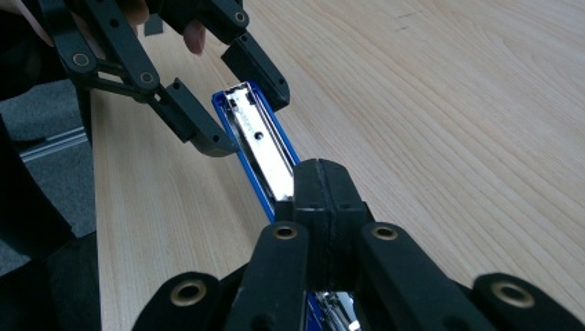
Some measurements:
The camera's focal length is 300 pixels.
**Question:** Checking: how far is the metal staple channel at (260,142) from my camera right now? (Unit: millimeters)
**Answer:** 142 mm

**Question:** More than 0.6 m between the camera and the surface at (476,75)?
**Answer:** nope

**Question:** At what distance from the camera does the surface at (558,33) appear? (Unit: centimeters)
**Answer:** 26.7 cm

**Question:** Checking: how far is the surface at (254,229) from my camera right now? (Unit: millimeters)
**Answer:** 175 mm

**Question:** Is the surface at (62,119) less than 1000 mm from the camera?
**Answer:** nope

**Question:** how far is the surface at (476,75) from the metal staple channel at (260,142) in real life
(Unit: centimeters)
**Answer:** 20.4 cm

